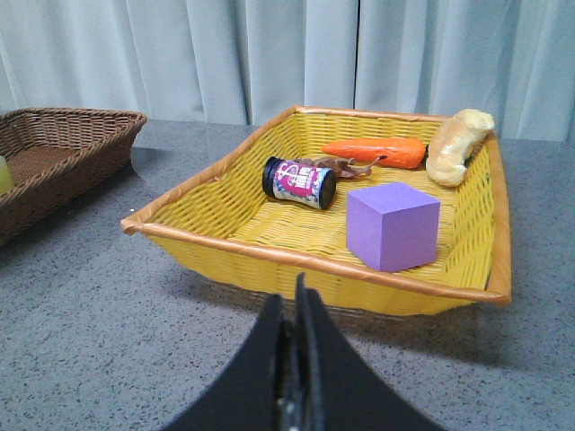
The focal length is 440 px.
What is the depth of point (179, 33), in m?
0.77
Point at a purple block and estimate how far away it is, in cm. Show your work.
Pixel: (392, 222)
Endpoints: (347, 225), (437, 228)
Size in pixels = sqrt((437 - 347)**2 + (228 - 225)**2) = 90 px
Real size ~ 8.1 cm
Distance = focal length * real size / size in pixels = 440 * 8.1 / 90 = 39.6 cm
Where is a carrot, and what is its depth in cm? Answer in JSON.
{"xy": [404, 152], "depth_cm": 59.0}
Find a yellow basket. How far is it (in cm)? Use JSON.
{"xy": [270, 249], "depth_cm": 32.3}
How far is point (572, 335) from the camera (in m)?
0.35
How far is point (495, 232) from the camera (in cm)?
34.9
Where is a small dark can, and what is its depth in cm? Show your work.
Pixel: (290, 180)
Endpoints: (262, 175), (334, 190)
Size in pixels = sqrt((334 - 262)**2 + (190 - 175)**2) = 74 px
Real size ~ 8.6 cm
Distance = focal length * real size / size in pixels = 440 * 8.6 / 74 = 51.1 cm
